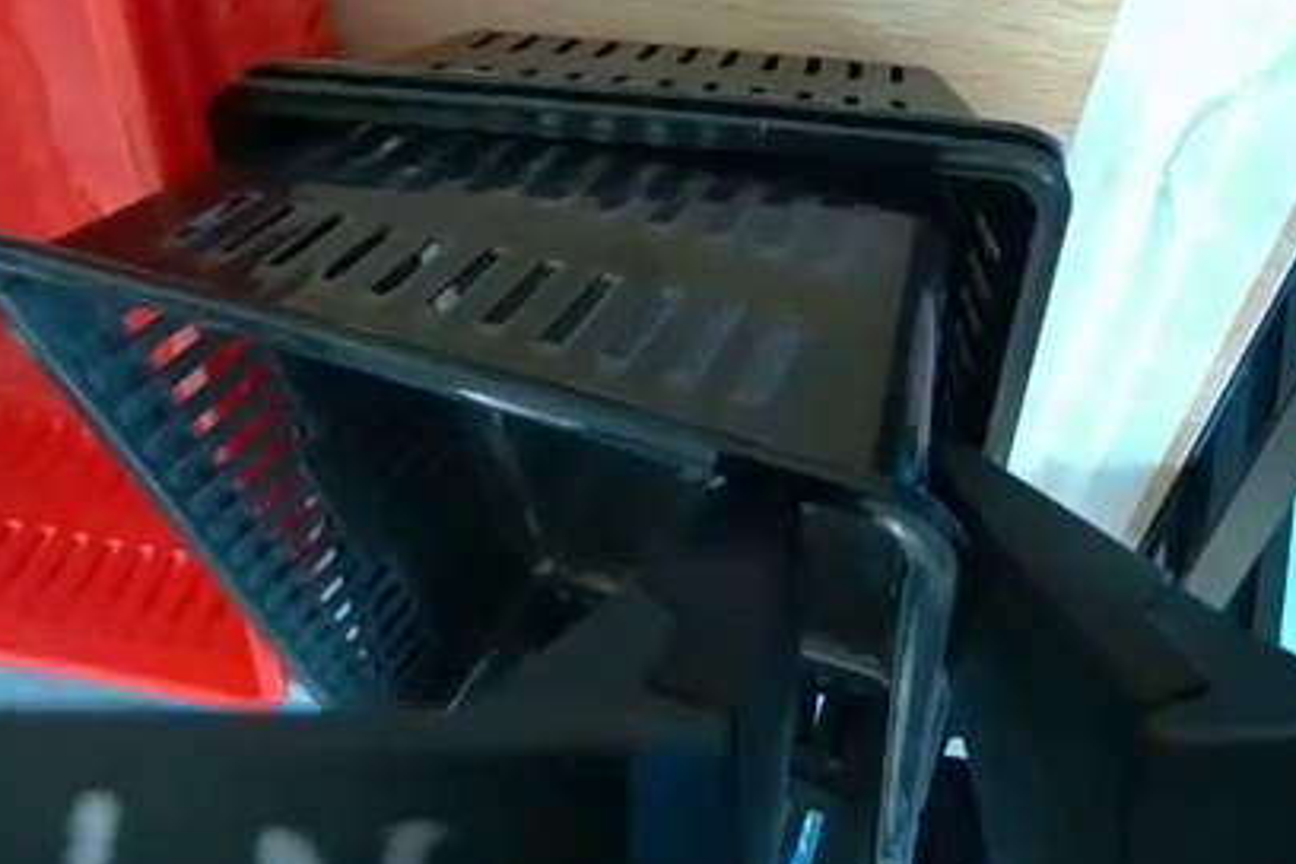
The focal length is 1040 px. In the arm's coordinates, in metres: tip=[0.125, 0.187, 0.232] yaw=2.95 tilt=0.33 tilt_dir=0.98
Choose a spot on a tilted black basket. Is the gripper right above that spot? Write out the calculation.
Tilted black basket: pixel (557, 344)
Spot straight below the gripper: (912, 70)
Offset right in the image ~ -0.033 m
Offset up in the image ~ 0.017 m (measured in the arm's xy plane; from this camera angle, the point appears below the landing spot)
Image right, in the arm's axes = (cos(yaw), sin(yaw)) = (cos(2.95), sin(2.95)) = (-0.982, 0.190)
Image up, in the arm's axes = (-sin(yaw), cos(yaw)) = (-0.190, -0.982)
Move = offset right * image right + offset up * image up = -0.033 * (-0.982, 0.190) + 0.017 * (-0.190, -0.982) = (0.029, -0.023) m
Target = tip + move = (0.125, 0.187) + (0.029, -0.023) = (0.154, 0.164) m
Distance to move = sqrt(0.029**2 + (-0.023)**2) = 0.037 m
Lined up (within 0.02 m)? 0.037 >= 0.02, so no
